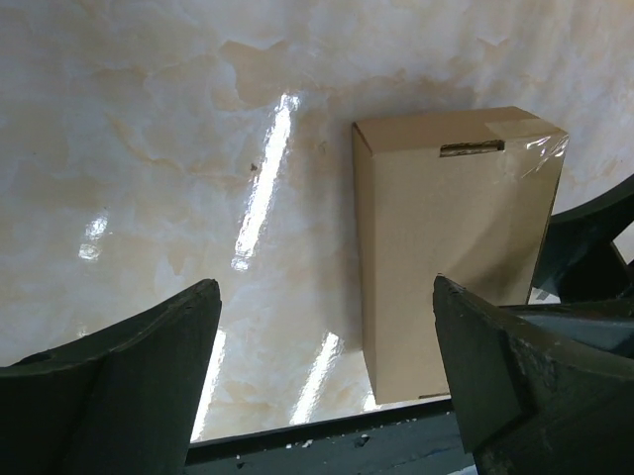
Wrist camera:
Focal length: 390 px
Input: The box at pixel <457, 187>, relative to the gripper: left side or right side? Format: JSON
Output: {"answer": "right"}
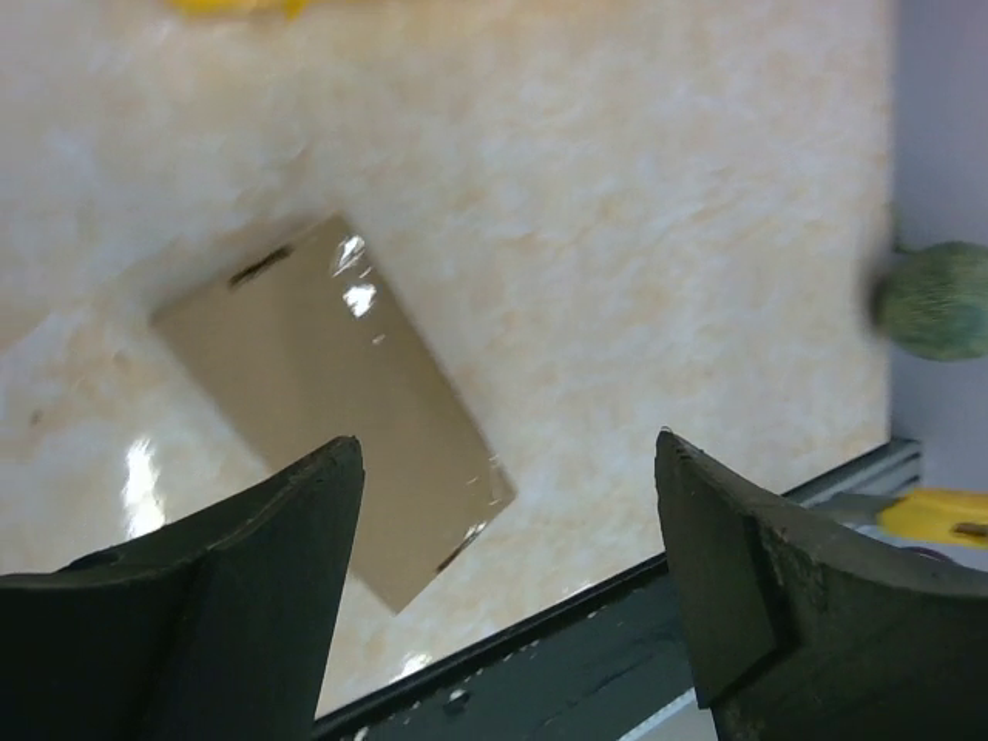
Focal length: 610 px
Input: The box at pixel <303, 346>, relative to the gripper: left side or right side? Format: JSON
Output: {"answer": "left"}
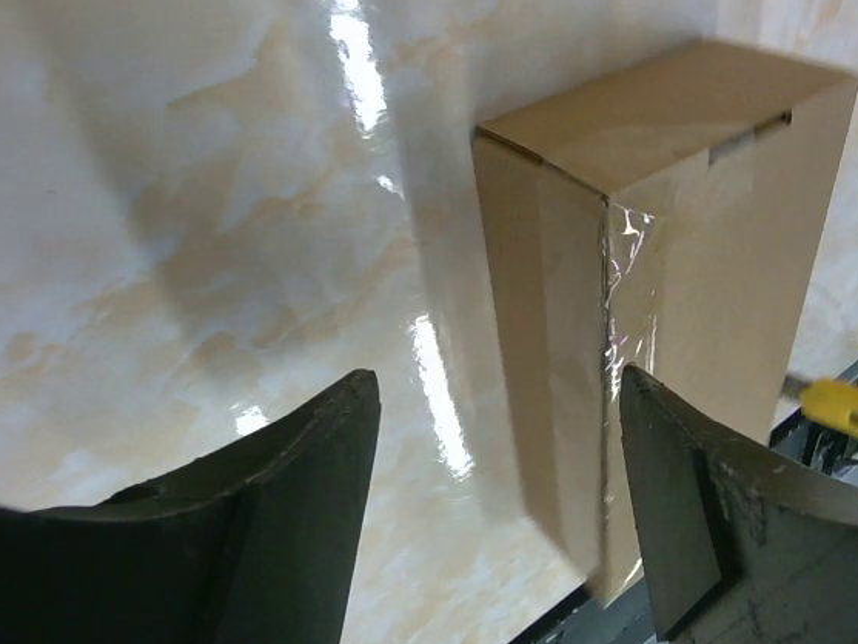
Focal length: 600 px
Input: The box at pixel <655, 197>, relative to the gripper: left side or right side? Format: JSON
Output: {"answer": "right"}
